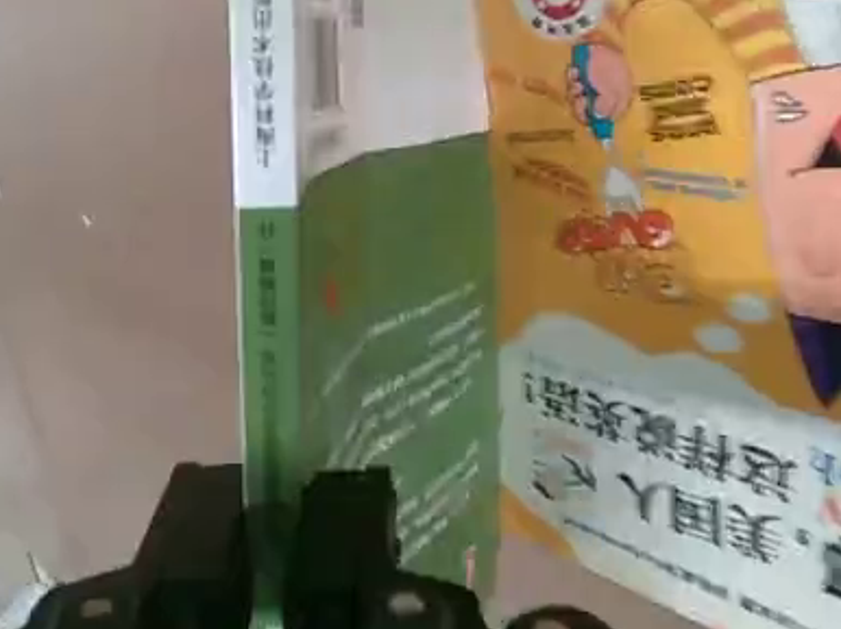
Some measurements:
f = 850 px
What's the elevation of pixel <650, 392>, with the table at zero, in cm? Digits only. 2.9
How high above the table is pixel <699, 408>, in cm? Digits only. 2.9
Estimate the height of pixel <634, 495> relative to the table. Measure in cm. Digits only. 3.0
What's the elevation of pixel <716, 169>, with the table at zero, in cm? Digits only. 2.8
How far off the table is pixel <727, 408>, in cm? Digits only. 2.9
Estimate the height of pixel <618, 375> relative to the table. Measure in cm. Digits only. 2.9
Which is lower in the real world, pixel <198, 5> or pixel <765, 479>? pixel <198, 5>
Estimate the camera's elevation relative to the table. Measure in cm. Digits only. 23.9
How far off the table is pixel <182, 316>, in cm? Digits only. 0.0
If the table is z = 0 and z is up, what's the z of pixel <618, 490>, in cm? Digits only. 3.0
